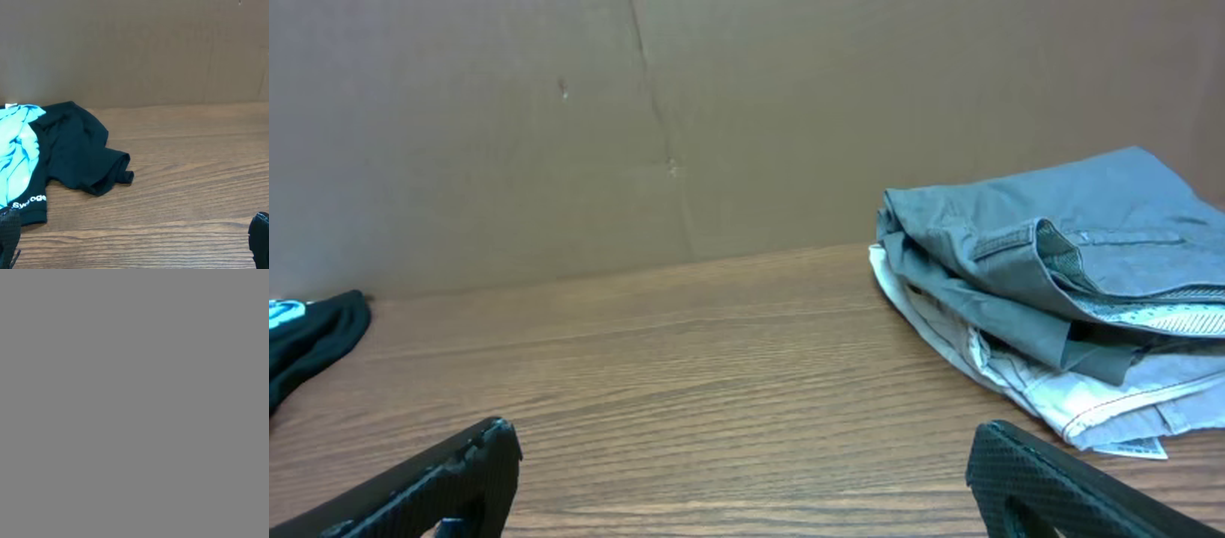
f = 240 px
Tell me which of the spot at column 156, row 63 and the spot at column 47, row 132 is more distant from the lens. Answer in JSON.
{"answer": "spot at column 156, row 63"}
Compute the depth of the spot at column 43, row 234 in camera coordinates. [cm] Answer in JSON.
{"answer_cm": 29.1}
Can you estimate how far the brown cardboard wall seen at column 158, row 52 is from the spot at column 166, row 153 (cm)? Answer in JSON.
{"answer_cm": 25.3}
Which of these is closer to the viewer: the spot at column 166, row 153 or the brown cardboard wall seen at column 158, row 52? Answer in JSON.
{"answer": "spot at column 166, row 153"}
